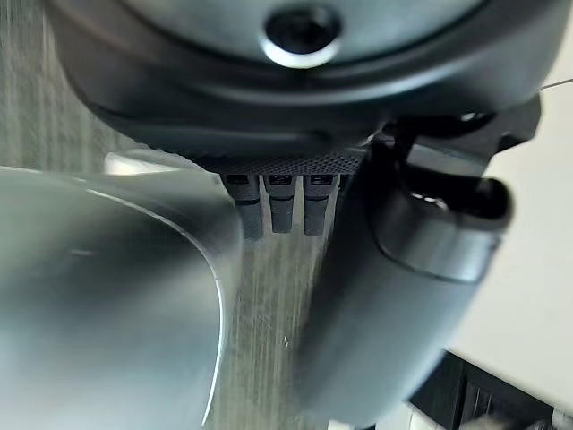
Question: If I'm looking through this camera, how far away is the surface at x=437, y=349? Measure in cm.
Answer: Estimated at 7.0 cm.

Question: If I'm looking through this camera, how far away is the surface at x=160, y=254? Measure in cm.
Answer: Estimated at 10.8 cm.

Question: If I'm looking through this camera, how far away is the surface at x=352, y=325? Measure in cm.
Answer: Estimated at 7.0 cm.

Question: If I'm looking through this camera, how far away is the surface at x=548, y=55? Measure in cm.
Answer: Estimated at 4.5 cm.

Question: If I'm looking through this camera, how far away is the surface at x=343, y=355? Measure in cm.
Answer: Estimated at 7.4 cm.

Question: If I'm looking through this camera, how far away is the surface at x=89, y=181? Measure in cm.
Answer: Estimated at 11.6 cm.

